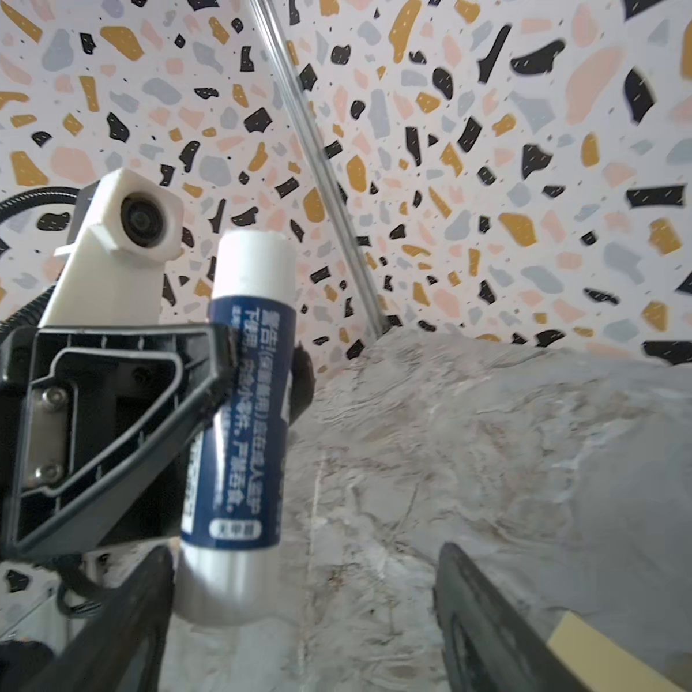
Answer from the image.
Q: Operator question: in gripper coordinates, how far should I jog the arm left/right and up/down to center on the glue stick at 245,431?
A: Left 0.013 m; up 0.028 m
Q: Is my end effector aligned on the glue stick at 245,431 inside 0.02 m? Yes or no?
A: No
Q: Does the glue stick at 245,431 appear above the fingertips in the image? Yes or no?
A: Yes
